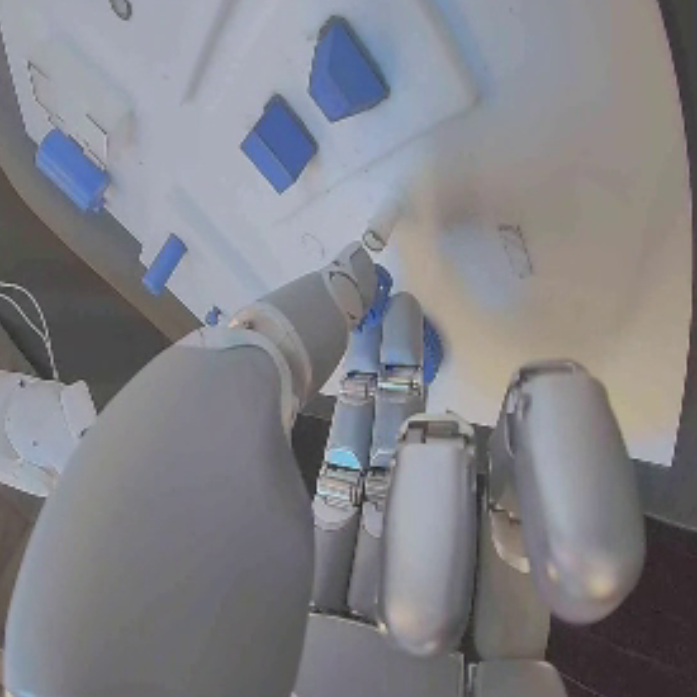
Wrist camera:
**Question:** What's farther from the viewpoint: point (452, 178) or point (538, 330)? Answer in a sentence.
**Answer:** Looking at point (452, 178) and point (538, 330), the one further back is point (538, 330).

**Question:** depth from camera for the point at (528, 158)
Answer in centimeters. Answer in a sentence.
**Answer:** In camera coordinates, the point at (528, 158) has a depth of 9.6 cm.

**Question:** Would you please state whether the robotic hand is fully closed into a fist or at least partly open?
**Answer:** At least partly open.

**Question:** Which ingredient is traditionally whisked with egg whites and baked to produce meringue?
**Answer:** Sugar.

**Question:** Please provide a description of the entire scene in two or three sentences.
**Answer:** A grey, jointed robotic hand extends over a pale surface on which several blue objects are scattered, including two angular blocks and cylindrical pieces. Some of the hand's fingers reach towards a blue object that they partly hide. Dark areas are visible beyond the edges of the surface, and a white cable lies at the left.

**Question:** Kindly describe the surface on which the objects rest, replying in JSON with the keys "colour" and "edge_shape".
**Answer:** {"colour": "white", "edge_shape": "partly curved"}

